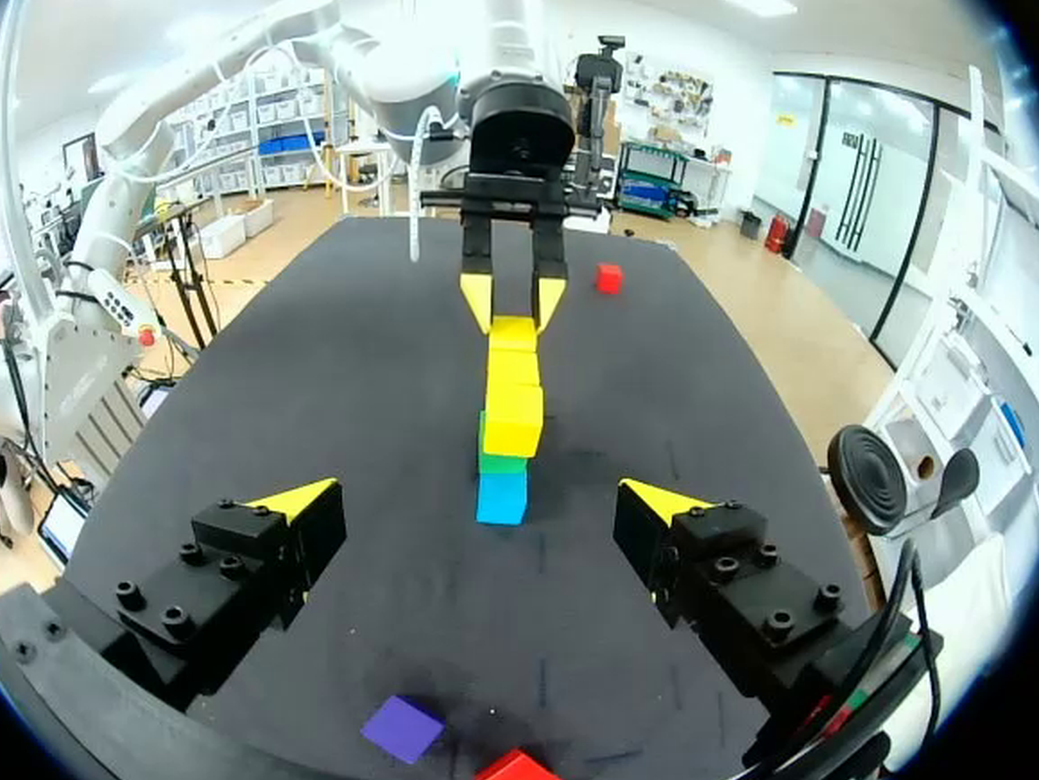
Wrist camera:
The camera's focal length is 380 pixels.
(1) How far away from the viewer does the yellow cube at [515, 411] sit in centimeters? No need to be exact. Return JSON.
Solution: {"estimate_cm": 20}
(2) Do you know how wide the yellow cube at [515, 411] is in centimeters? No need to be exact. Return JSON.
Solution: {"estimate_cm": 3}
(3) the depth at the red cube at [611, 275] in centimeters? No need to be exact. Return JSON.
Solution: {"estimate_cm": 49}
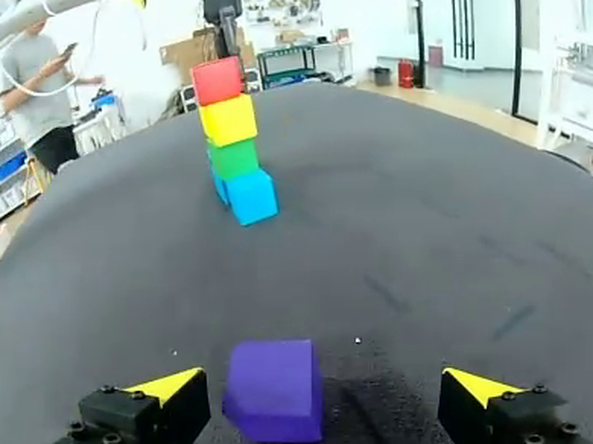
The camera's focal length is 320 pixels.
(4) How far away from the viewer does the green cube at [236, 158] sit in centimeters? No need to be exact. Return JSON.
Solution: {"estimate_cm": 22}
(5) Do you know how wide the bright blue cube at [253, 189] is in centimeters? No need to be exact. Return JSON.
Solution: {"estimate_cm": 3}
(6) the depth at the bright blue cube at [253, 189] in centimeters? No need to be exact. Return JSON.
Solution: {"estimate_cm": 22}
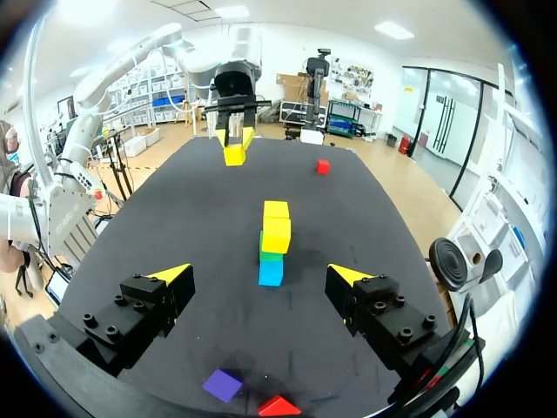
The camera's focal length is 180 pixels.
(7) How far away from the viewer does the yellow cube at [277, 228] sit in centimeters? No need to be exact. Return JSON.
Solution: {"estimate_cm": 21}
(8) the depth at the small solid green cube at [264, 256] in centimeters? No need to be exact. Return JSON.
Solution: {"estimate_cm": 23}
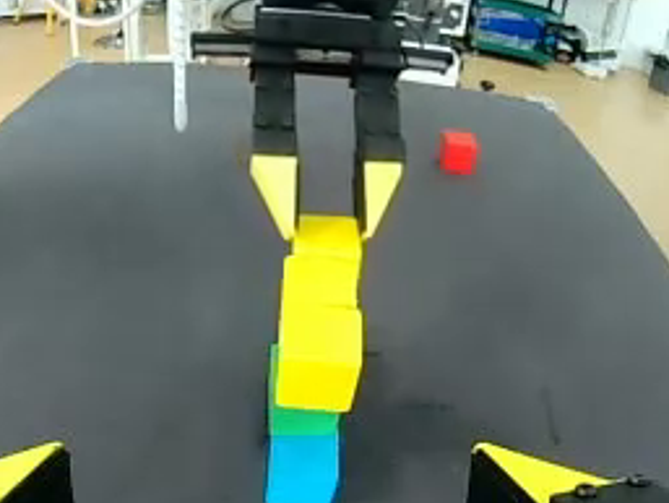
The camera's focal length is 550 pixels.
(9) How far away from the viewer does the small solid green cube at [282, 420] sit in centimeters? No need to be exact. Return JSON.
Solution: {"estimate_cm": 23}
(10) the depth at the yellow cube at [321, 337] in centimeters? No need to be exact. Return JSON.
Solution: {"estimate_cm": 21}
